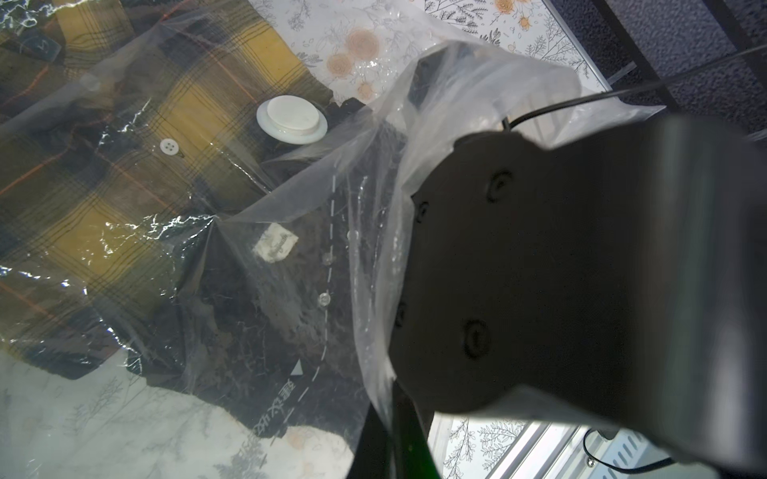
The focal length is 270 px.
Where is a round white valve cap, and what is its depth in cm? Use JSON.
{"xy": [291, 118], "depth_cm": 24.6}
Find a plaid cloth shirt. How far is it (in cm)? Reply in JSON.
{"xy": [104, 187], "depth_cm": 21.3}
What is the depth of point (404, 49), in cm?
33.0
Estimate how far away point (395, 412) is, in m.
0.075
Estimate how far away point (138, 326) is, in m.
0.220
